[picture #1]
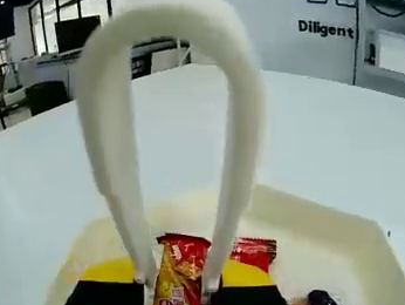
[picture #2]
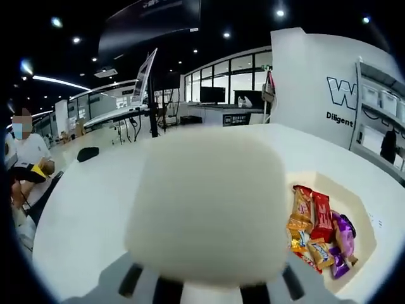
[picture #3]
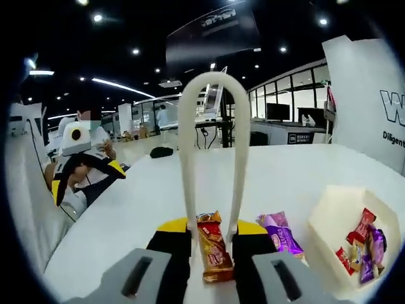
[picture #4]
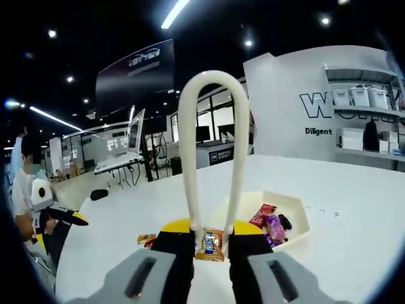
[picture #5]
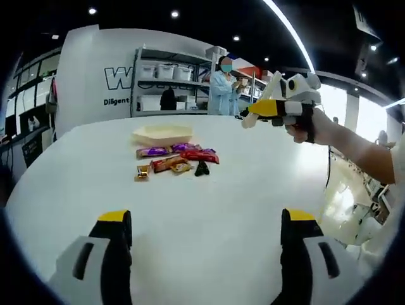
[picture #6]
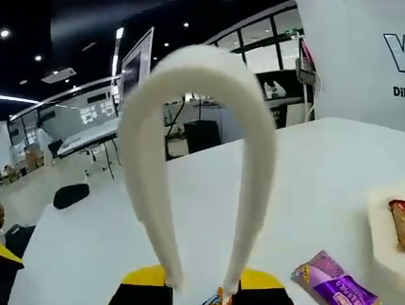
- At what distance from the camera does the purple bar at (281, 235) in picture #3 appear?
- About 117 mm.
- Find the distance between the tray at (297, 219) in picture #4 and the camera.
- It's 213 mm away.
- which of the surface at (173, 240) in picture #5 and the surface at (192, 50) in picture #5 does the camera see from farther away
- That would be the surface at (192, 50) in picture #5.
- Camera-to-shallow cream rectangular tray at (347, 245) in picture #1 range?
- The depth is 140 mm.
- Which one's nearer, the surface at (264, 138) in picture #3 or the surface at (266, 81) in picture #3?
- That's the surface at (264, 138) in picture #3.
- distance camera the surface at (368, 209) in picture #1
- Looks like 189 mm.
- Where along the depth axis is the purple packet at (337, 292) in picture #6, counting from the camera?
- That's 93 mm.
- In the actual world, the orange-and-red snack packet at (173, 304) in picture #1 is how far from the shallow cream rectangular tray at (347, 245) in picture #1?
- It's about 119 mm.
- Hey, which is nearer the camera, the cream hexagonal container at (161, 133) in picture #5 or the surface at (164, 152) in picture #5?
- The surface at (164, 152) in picture #5 is nearer.
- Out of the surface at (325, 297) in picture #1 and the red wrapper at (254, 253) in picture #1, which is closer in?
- Pretty sure it's the surface at (325, 297) in picture #1.
